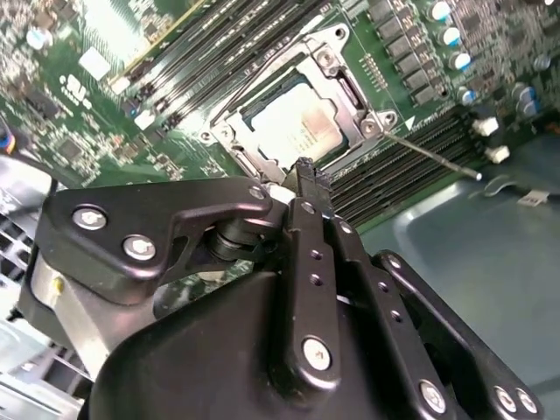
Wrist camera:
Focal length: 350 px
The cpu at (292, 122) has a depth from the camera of 19.6 centimeters.
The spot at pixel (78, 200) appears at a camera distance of 7.4 centimeters.
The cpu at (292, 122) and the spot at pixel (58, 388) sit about 22.0 centimeters from each other.
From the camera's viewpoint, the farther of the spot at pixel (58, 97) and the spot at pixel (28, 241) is the spot at pixel (28, 241).
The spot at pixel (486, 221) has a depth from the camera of 19.3 centimeters.
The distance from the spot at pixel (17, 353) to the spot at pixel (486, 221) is 26.9 centimeters.
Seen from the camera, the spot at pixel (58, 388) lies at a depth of 21.6 centimeters.
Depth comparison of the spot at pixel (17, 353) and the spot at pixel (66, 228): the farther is the spot at pixel (17, 353).
